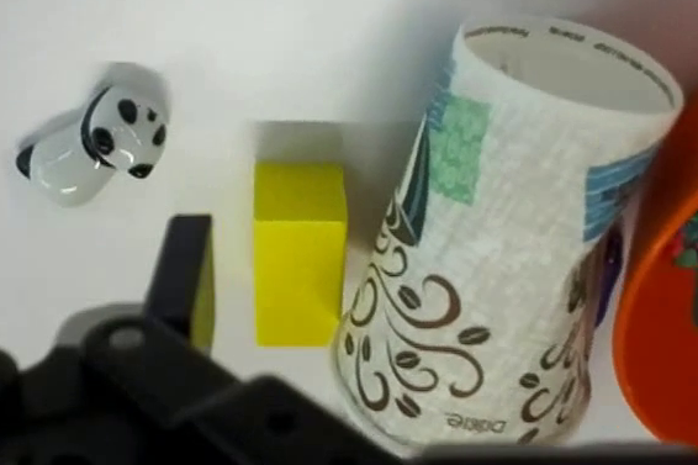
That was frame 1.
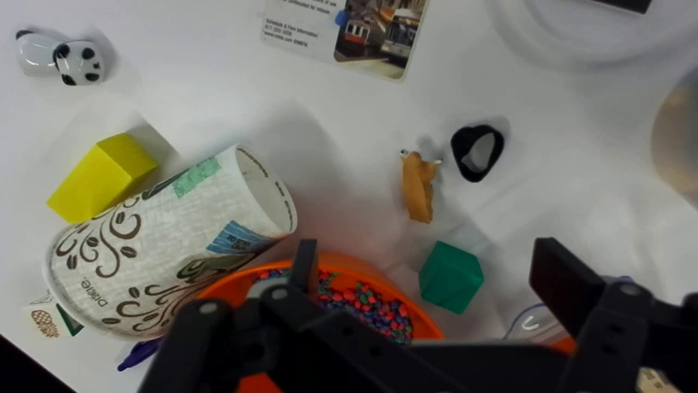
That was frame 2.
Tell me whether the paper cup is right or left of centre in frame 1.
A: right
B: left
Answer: A: right
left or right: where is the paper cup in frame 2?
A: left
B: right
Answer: A: left
